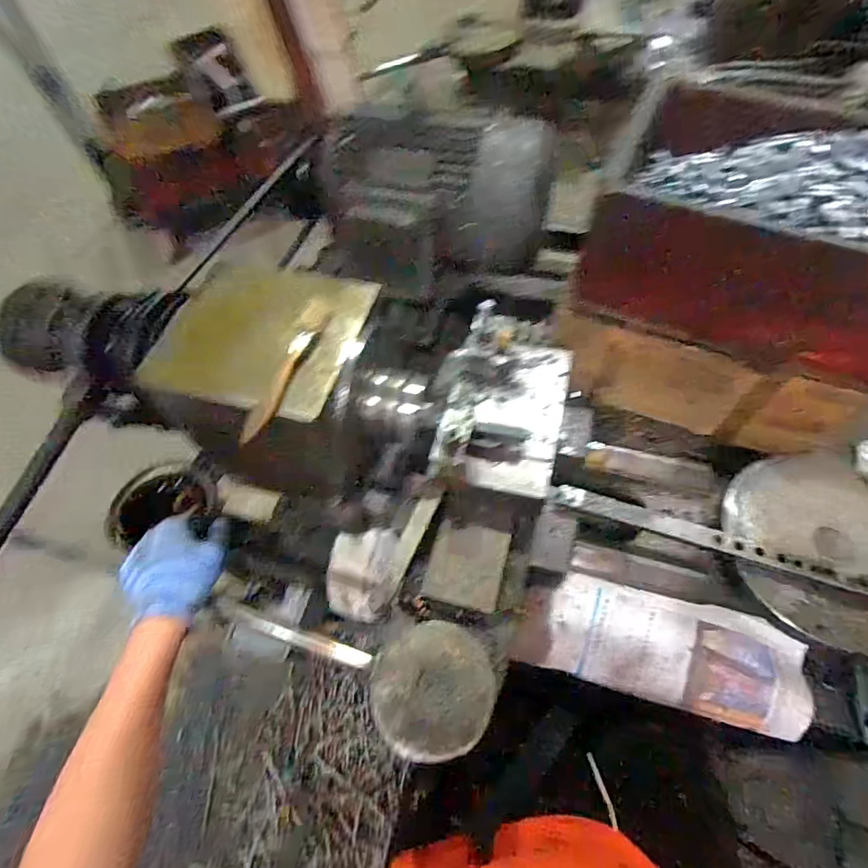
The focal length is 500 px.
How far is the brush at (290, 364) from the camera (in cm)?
41.0
